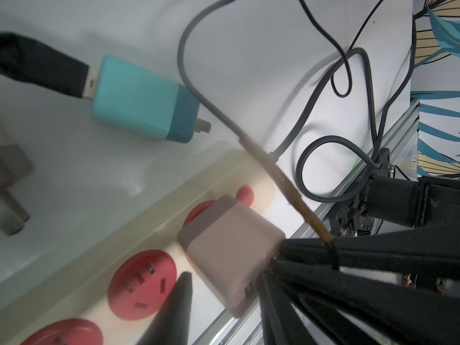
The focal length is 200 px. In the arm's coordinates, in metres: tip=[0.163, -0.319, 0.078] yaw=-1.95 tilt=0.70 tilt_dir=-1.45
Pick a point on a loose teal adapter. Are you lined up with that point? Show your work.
Loose teal adapter: at (138, 103)
Going straight down, the gripper lands at: (224, 278)
Error right in the picture ≈ -0.026 m
Error up in the picture ≈ 0.076 m
Picture right, in the arm's axes = (cos(yaw), sin(yaw)) = (cos(-1.95), sin(-1.95)) = (-0.370, -0.929)
Picture up, in the arm's axes = (-sin(yaw), cos(yaw)) = (0.929, -0.370)
Move = error right × picture right + error up × picture up = -0.026 × (-0.370, -0.929) + 0.076 × (0.929, -0.370) = (0.080, -0.004) m
Goal = tip + move = (0.163, -0.319) + (0.080, -0.004) = (0.243, -0.323) m
Distance to move = √(0.080² + (-0.004)²) = 0.080 m
Lined up (within 0.02 m)? 0.080 ≥ 0.02, so no
